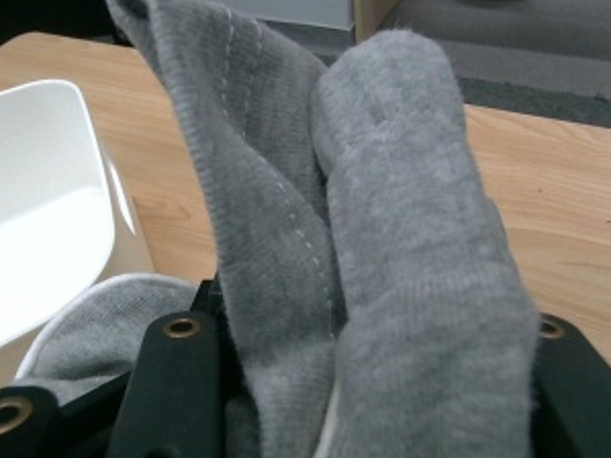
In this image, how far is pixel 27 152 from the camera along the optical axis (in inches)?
12.50

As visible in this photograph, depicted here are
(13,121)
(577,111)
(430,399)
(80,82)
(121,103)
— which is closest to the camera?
(430,399)

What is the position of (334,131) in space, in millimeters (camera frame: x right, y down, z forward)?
(5, -17, 78)

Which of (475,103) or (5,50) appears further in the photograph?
(475,103)

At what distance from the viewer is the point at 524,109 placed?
1.248 m

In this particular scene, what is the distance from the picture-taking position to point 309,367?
76 mm

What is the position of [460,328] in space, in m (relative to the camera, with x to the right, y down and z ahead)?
(0.020, 0.013, 0.057)

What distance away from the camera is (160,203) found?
336 mm

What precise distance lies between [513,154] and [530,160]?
0.012m

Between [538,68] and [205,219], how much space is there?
139.2 cm

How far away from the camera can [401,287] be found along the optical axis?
62 millimetres

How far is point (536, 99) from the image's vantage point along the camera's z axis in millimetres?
1272

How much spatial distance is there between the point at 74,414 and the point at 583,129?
1.228ft

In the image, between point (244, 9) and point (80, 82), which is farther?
point (244, 9)

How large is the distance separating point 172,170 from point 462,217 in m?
0.326

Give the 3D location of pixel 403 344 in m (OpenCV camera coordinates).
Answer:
(0.013, 0.015, 0.059)

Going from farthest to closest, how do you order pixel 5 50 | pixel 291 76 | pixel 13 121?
pixel 5 50 → pixel 13 121 → pixel 291 76

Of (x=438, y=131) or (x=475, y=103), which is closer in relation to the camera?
(x=438, y=131)

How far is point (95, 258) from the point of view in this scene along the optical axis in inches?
12.20

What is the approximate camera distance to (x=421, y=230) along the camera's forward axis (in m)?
0.064

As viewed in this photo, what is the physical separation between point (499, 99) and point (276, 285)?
1.397 m

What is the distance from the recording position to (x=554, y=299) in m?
0.250

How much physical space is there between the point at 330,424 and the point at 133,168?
13.31 inches
